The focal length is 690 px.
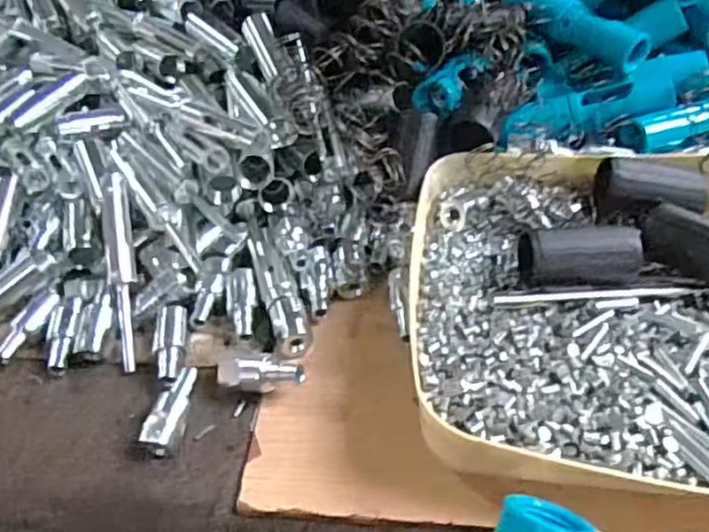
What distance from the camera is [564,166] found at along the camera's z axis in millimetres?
456

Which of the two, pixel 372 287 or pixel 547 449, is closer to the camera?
pixel 547 449

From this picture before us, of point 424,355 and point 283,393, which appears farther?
point 283,393

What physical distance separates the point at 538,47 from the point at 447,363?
28.1 centimetres

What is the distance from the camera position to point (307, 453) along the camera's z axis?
37.5 centimetres

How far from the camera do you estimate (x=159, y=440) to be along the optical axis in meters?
0.380

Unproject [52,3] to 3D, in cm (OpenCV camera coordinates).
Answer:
(-27.4, -23.8, 62.5)

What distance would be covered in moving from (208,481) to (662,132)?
0.362m

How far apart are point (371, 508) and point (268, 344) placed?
0.125m

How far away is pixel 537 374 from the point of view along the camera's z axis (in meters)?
0.350

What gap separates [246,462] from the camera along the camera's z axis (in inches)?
14.83

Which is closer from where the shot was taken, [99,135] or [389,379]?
[389,379]

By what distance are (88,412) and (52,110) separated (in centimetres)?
27.1

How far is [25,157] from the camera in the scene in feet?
1.695

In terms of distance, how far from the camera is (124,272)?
0.444 m

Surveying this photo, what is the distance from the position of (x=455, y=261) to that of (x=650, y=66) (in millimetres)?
216

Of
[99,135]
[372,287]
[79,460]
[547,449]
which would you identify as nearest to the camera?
[547,449]

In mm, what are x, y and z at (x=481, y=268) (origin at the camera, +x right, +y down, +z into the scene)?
(76, 1, 413)

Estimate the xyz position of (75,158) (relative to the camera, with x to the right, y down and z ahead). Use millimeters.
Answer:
(-204, -79, 503)

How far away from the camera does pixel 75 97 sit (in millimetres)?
574

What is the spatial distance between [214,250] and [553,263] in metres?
0.232

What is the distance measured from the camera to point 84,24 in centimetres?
61.6

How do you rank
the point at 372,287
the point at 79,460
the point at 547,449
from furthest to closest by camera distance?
the point at 372,287, the point at 79,460, the point at 547,449
